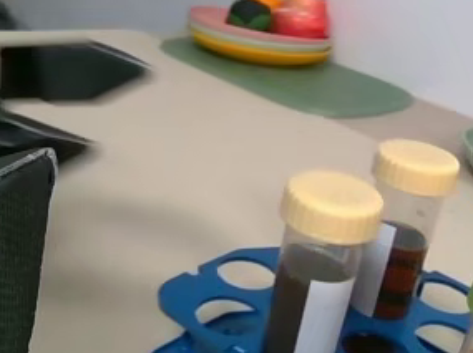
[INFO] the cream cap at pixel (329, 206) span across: 3.2 cm.
